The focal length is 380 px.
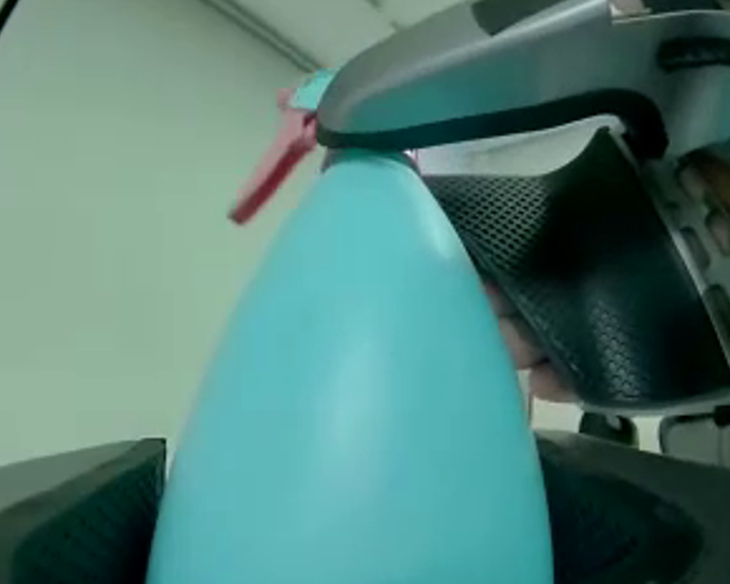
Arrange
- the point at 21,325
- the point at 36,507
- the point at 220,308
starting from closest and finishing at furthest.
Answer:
the point at 36,507 → the point at 21,325 → the point at 220,308

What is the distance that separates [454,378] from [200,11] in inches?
64.51

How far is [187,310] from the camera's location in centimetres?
109.1

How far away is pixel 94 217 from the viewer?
867mm

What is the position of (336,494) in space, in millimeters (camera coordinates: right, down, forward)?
(-5, 35, 63)

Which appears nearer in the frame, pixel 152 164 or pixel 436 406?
pixel 436 406

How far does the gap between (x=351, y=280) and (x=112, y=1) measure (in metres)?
1.448

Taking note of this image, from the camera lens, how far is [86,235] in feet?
2.792

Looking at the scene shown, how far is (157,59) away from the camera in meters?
1.009

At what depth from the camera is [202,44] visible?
1149 millimetres

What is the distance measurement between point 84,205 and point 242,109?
71.7cm

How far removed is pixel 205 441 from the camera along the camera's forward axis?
0.245 feet

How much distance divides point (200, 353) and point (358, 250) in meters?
1.162

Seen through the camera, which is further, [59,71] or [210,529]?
[59,71]

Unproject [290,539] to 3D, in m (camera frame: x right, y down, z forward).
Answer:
(-0.012, 0.043, 0.060)

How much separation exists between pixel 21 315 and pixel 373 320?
1.039 m

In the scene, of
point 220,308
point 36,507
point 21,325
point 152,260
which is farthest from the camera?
point 220,308

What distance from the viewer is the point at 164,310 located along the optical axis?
1.031 meters

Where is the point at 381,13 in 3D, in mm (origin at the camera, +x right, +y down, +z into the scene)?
(111, -1451, 1698)

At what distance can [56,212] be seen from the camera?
0.787 m

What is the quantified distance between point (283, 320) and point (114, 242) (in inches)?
42.22

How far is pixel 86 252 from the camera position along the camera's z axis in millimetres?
851
